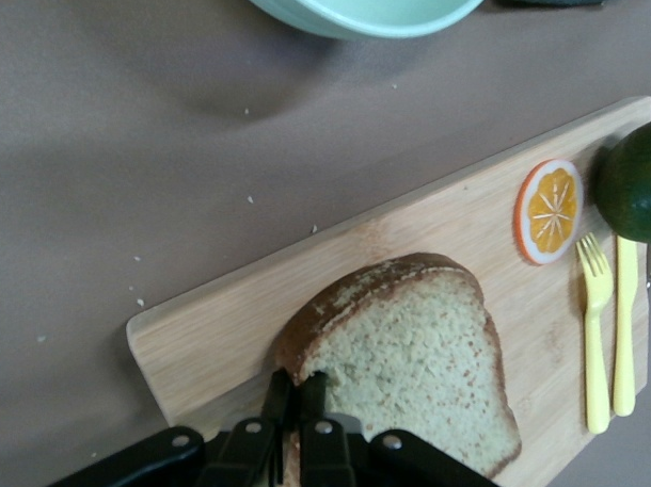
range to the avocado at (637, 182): 21 centimetres
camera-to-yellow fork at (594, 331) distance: 27 centimetres
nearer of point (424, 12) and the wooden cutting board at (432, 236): point (424, 12)
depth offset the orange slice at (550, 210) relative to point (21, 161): 10 centimetres
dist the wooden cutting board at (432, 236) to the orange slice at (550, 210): 8 centimetres
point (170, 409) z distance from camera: 14 centimetres
